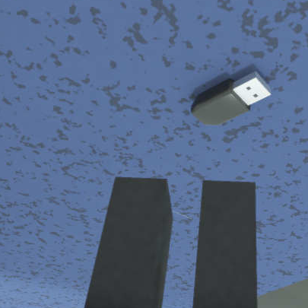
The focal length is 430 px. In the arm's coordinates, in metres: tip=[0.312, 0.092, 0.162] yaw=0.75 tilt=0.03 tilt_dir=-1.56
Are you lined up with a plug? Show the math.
Plug: pixel (229, 99)
Going straight down, the gripper lands at: (210, 5)
Error right in the image: about 0.009 m
Error up in the image: about -0.040 m
Image right, in the arm's axes = (cos(yaw), sin(yaw)) = (cos(0.75), sin(0.75)) = (0.732, 0.682)
Image up, in the arm's axes = (-sin(yaw), cos(yaw)) = (-0.682, 0.732)
Move = error right * image right + error up * image up = 0.009 * (0.732, 0.682) + (-0.040) * (-0.682, 0.732) = (0.034, -0.023) m
Target = tip + move = (0.312, 0.092) + (0.034, -0.023) = (0.346, 0.069) m
Distance to move = sqrt(0.034^2 + (-0.023)^2) = 0.041 m
Lined up (within 0.02 m)? 0.041 >= 0.02, so no
